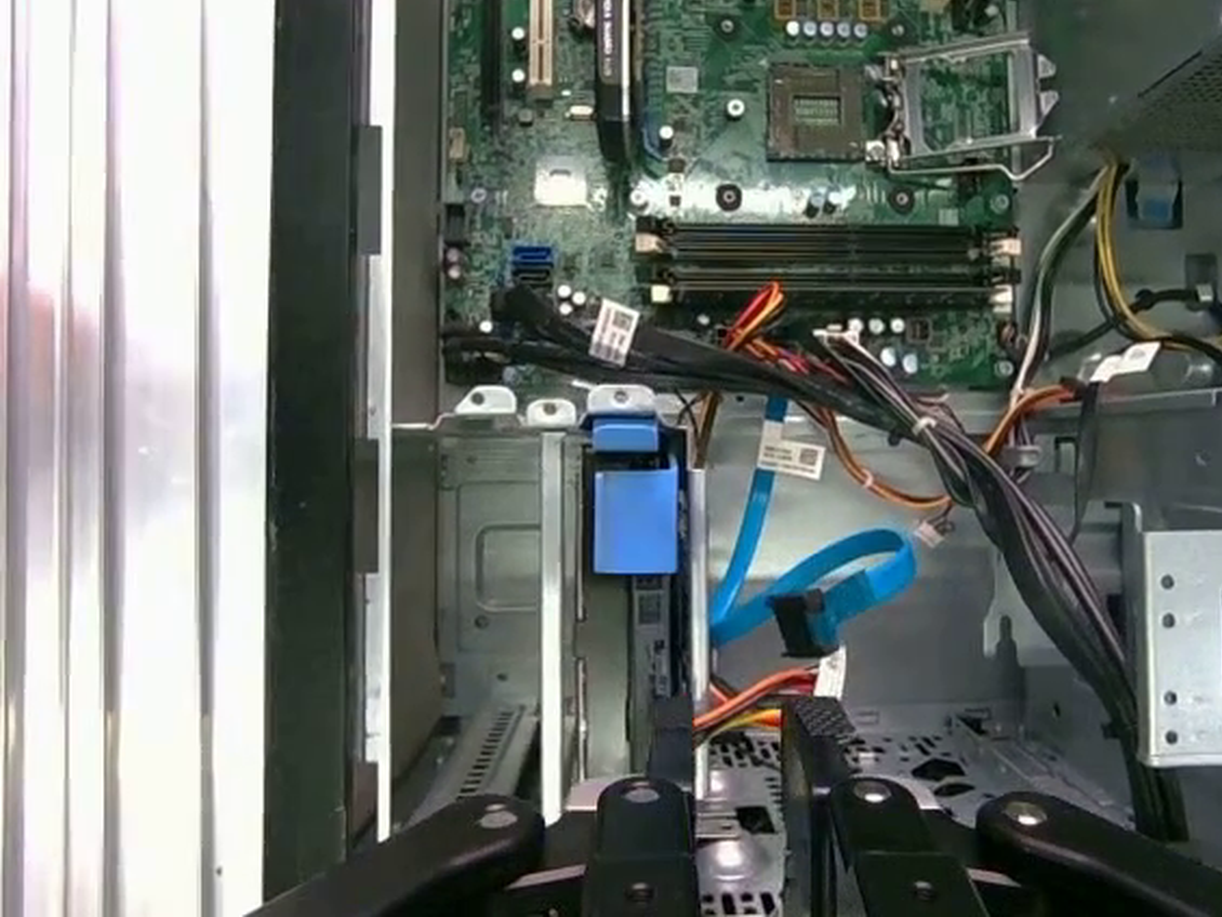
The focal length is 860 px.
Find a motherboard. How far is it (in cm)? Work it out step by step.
Position in the image: (727, 85)
Opposite edges: (447, 122), (1035, 134)
Span in pixels = √((1035 − 447)² + (134 − 122)²) = 588 px
Real span ≈ 24.2 cm
Distance from the camera = focal length × real span ÷ span in pixels = 860 × 24.2 ÷ 588 = 35.4 cm
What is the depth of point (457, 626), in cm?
36.2
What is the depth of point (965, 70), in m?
0.372
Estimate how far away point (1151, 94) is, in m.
0.291
